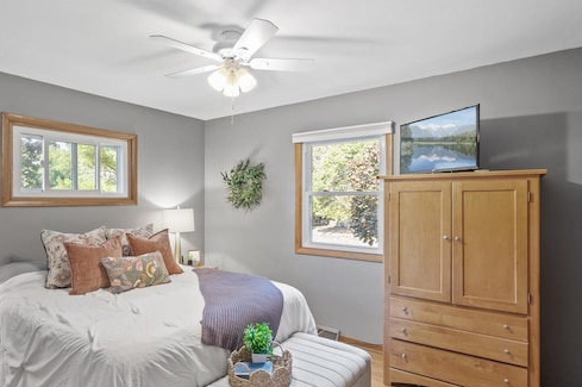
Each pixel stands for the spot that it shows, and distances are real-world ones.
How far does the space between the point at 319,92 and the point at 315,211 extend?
47.5 inches

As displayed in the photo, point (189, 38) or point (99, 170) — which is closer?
point (189, 38)

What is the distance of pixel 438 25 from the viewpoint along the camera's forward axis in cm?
237

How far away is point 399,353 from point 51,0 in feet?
10.3

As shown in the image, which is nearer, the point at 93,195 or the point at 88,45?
the point at 88,45

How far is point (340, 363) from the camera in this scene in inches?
87.6

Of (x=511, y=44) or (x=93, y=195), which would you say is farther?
(x=93, y=195)

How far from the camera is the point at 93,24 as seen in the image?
2.23 m

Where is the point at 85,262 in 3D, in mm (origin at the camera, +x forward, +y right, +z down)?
(2678, -1484, 497)

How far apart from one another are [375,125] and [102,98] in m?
2.64

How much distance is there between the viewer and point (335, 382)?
6.73 feet

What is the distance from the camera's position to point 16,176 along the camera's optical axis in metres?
3.08

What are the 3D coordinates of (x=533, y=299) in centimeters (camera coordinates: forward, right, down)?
(246, 150, 66)

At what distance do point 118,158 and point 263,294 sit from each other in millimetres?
2300

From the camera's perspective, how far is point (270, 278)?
4214 millimetres

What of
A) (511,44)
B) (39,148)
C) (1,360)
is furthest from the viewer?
(39,148)

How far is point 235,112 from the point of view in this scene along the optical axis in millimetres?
4469

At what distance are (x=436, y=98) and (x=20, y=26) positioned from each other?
3.02m

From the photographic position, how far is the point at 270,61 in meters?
2.42

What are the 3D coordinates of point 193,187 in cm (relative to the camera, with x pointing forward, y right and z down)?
(463, -120, -7)

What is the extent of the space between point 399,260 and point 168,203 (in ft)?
8.63

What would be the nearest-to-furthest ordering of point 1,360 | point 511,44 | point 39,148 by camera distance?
1. point 1,360
2. point 511,44
3. point 39,148

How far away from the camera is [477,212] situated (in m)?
2.61
